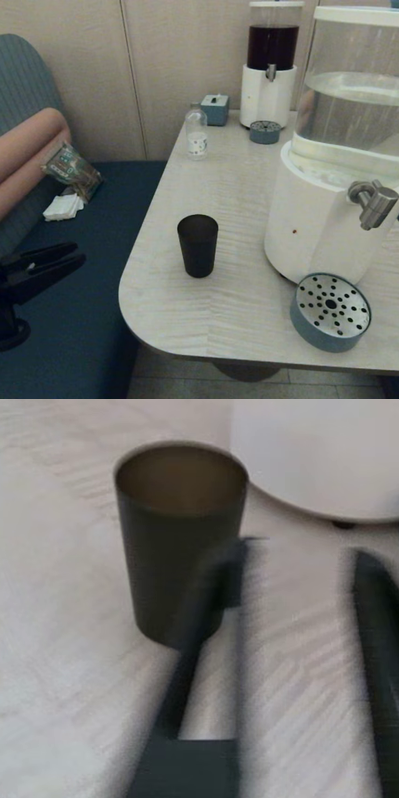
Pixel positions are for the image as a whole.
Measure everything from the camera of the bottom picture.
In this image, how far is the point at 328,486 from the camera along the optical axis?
18.64 inches

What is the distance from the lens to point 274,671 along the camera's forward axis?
15.97 inches

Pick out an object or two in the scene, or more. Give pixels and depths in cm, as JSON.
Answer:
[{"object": "cup", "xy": [177, 535], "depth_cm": 33.5}]

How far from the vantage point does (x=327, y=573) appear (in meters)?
0.48

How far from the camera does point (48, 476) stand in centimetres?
57.6

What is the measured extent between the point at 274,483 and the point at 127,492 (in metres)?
0.17

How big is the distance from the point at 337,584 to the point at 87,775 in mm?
242

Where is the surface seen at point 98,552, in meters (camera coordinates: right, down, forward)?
(-0.081, -0.037, 0.493)

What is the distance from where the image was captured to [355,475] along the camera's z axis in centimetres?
46.1

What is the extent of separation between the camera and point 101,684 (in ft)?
1.29

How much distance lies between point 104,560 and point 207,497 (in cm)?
13.3

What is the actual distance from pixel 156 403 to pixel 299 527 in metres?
0.27

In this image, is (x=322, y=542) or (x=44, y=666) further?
(x=322, y=542)

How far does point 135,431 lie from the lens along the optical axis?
650 millimetres

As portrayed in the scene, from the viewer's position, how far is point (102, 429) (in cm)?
64.7

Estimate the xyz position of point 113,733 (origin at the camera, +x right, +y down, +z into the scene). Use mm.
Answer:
(-50, 79, 366)

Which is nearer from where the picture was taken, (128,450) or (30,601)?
(30,601)

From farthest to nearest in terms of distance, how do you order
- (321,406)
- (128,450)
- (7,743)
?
(128,450) → (321,406) → (7,743)
